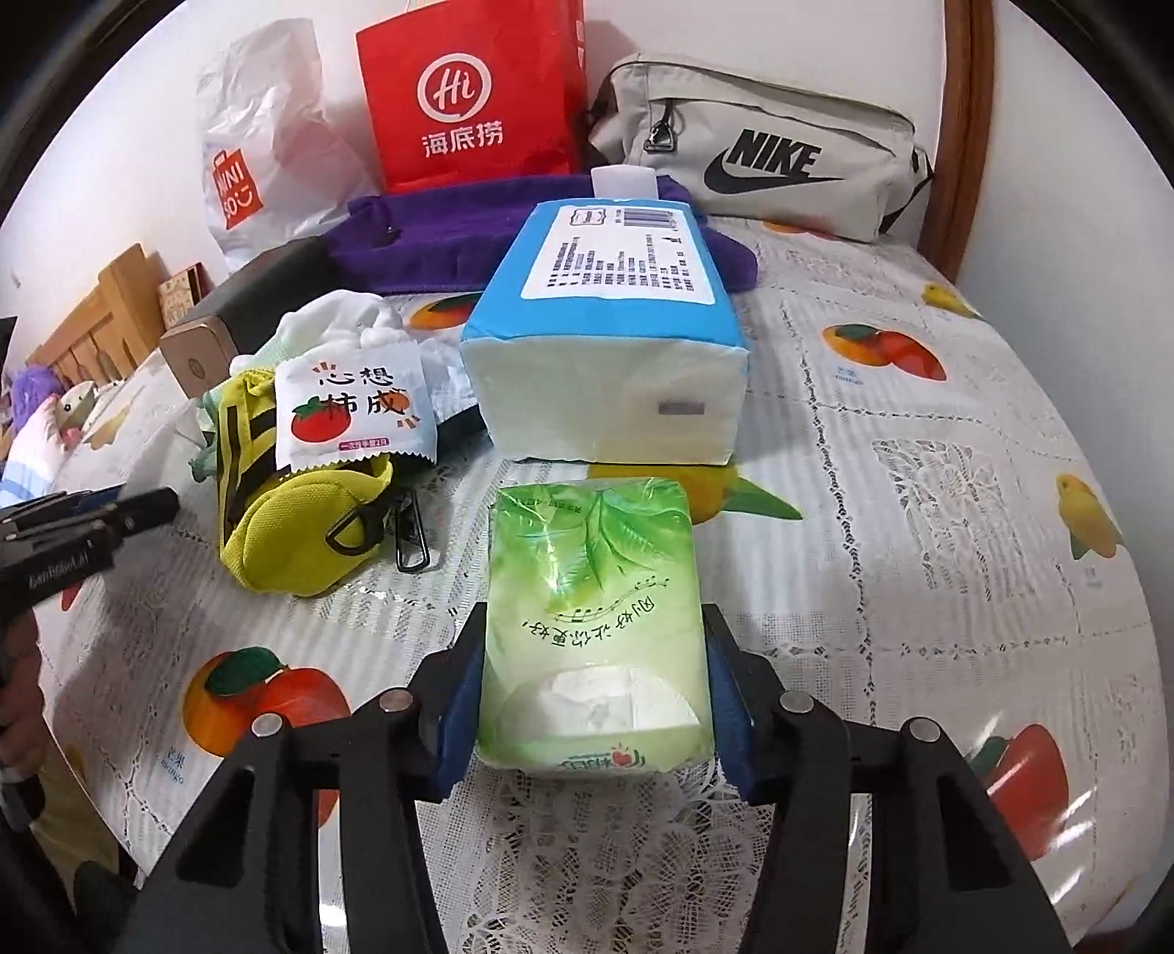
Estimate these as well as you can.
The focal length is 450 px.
Would the green tissue pack turn out narrow enough for fingers spreading to 30 mm? -> no
When the purple towel seen at (434, 240) is moved over to the green tissue pack, does it end up farther from the camera or closer to it? -> closer
Does the green tissue pack need to move down or up in the image so that it reaches the purple towel seen at (434, 240)? -> up
